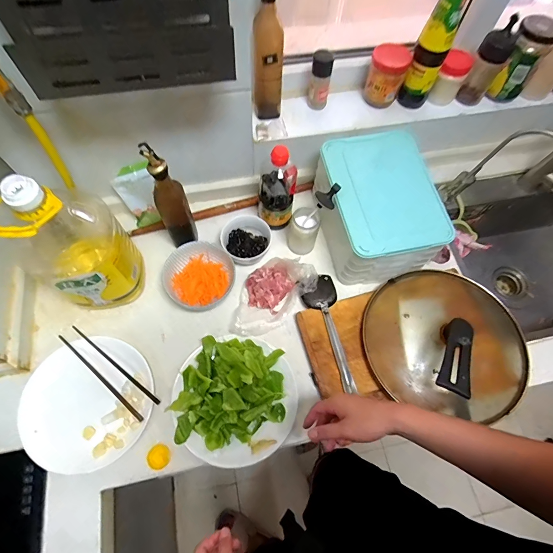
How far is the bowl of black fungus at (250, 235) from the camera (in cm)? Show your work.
Edge pixels: (219, 240), (271, 240)
True size ~ 11.8 cm
Apparent size = 271 - 219 = 52 px
Focal length ~ 350 px
Distance = focal length * true size / apparent size = 350 * 11.8 / 52 = 79.4 cm
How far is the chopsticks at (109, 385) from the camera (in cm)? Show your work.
Edge pixels: (59, 335), (143, 419)
True size ~ 23.7 cm
Apparent size = sqrt((143 - 59)**2 + (419 - 335)**2) = 119 px
Distance = focal length * true size / apparent size = 350 * 23.7 / 119 = 69.7 cm
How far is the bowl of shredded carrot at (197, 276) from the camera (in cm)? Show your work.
Edge pixels: (161, 276), (235, 276)
True size ~ 16.2 cm
Apparent size = 235 - 161 = 74 px
Distance = focal length * true size / apparent size = 350 * 16.2 / 74 = 76.6 cm
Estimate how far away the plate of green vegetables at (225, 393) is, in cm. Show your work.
Edge pixels: (232, 335), (232, 468)
True size ~ 25.6 cm
Apparent size = 468 - 335 = 133 px
Distance = focal length * true size / apparent size = 350 * 25.6 / 133 = 67.4 cm
